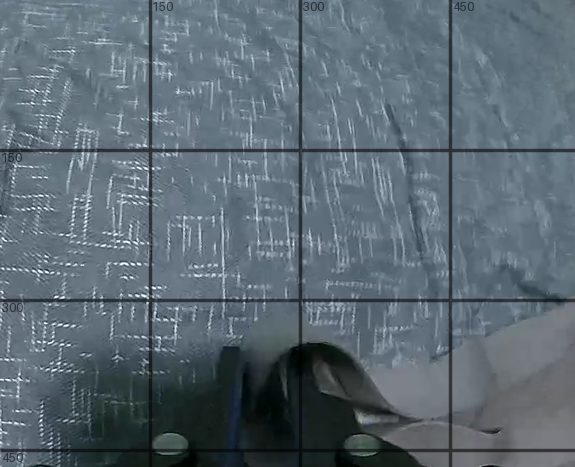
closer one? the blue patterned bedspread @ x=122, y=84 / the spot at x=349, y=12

The blue patterned bedspread @ x=122, y=84.

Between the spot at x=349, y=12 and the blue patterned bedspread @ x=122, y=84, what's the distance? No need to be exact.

Around 0.17 meters.

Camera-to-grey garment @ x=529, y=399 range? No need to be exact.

Around 0.19 meters.

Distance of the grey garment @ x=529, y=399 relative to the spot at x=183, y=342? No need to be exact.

Around 0.18 meters.

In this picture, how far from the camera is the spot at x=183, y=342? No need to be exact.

Around 0.14 meters.

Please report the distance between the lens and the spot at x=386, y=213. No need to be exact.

Around 0.20 meters.

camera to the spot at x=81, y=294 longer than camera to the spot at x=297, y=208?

No.

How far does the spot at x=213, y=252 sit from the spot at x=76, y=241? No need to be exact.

Around 0.05 meters.

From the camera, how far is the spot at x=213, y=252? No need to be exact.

Around 0.16 meters.

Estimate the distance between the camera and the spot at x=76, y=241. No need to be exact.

Around 0.14 meters.

